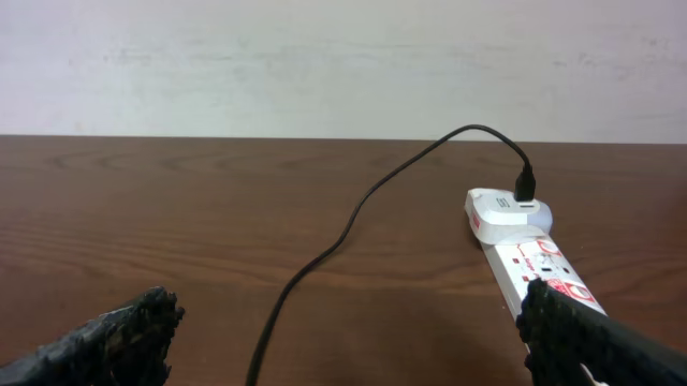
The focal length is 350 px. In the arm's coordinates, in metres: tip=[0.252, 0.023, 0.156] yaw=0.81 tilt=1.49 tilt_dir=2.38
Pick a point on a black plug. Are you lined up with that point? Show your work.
Black plug: pixel (526, 183)
Spot straight below the gripper: below the image
Error right in the image: about 0.173 m
Error up in the image: about 0.226 m
Image right, in the arm's axes = (cos(yaw), sin(yaw)) = (cos(0.81), sin(0.81)) = (0.689, 0.724)
Image up, in the arm's axes = (-sin(yaw), cos(yaw)) = (-0.724, 0.689)
Move = error right * image right + error up * image up = 0.173 * (0.689, 0.724) + 0.226 * (-0.724, 0.689) = (-0.044, 0.281) m
Goal = tip + move = (0.252, 0.023) + (-0.044, 0.281) = (0.208, 0.304) m
Length of the move = sqrt((-0.044)^2 + 0.281^2) = 0.284 m
Lined up (within 0.02 m)? 0.284 >= 0.02, so no
